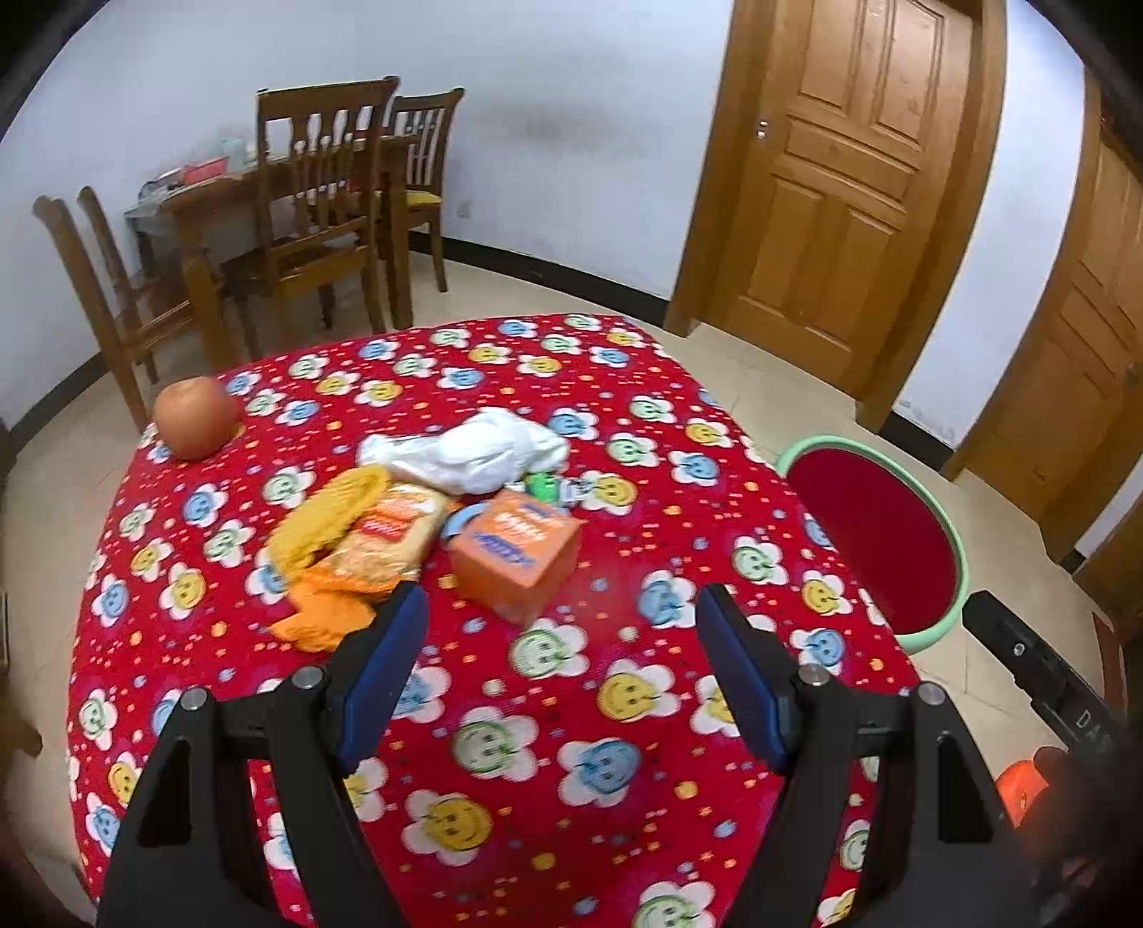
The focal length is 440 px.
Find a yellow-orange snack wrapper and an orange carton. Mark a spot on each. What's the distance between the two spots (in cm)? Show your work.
Yellow-orange snack wrapper: at (357, 535), depth: about 19.3 cm
Orange carton: at (516, 553), depth: about 19.5 cm
Difference in the image plane: about 7.8 cm
Depth difference = 19.5 - 19.3 = 0.2 cm
Straight-line distance = sqrt(difference in the image plane^2 + depth difference^2) = sqrt(7.8^2 + 0.2^2) = 7.8 cm
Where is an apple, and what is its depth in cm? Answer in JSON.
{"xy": [196, 427], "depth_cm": 24.8}
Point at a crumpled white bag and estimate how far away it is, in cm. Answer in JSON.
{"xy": [471, 450], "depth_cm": 24.9}
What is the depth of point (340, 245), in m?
1.056
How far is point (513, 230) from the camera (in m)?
1.789
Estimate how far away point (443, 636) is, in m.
0.206
